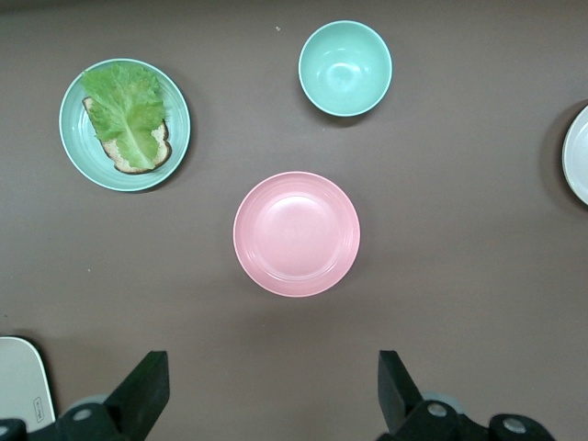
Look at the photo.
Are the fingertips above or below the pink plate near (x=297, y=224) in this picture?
below
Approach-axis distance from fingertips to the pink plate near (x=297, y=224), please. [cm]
41.6 centimeters
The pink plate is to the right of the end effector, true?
yes
